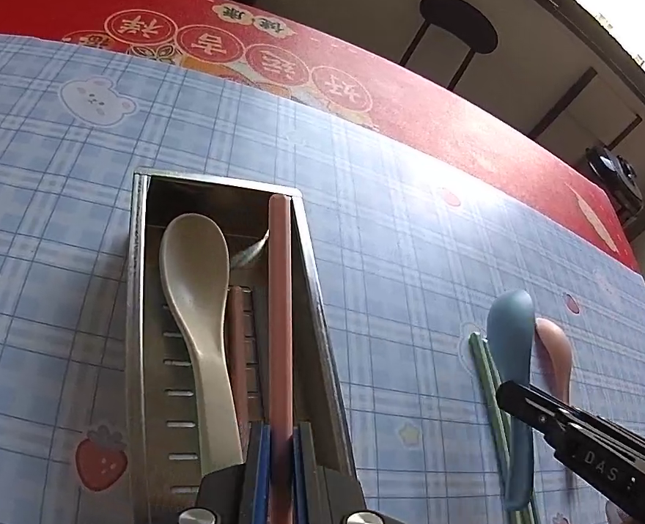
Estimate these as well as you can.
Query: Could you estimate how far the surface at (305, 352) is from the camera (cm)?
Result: 21.8 cm
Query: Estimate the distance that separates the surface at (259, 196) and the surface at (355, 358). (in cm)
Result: 11.0 cm
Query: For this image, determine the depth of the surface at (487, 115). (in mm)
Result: 635 mm
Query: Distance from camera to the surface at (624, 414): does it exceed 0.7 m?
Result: No
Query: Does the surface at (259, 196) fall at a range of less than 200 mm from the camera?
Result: No
